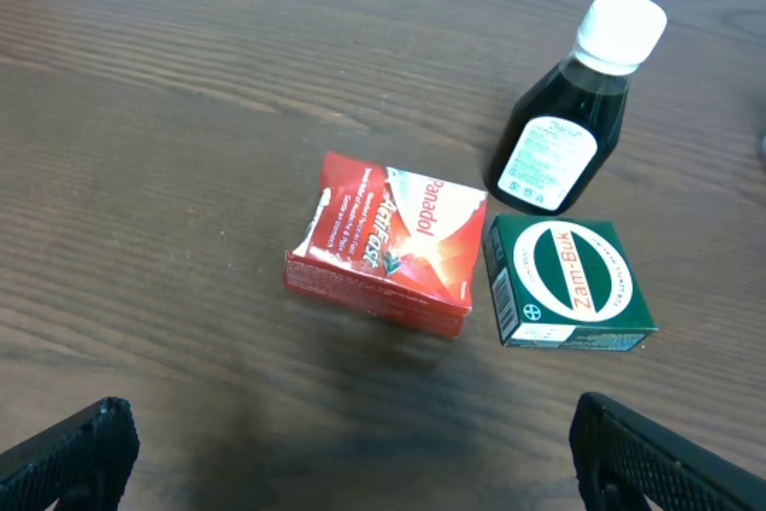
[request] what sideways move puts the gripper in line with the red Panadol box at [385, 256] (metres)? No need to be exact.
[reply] 0.02 metres to the right.
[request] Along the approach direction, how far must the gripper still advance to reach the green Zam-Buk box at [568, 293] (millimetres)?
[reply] About 111 millimetres.
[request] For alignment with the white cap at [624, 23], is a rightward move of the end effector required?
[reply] Yes.
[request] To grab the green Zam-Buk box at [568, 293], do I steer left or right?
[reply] Right.
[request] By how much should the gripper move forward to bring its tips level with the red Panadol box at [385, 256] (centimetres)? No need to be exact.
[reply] About 11 centimetres.
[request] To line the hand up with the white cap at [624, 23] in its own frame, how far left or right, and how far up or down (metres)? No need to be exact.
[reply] 0.12 metres to the right, then 0.08 metres up.
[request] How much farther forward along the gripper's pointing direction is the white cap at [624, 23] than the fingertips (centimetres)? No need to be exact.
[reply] About 14 centimetres.
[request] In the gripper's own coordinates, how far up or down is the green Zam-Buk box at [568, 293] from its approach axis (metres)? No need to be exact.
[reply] 0.04 metres down.
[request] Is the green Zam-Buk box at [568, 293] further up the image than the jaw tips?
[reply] Yes.
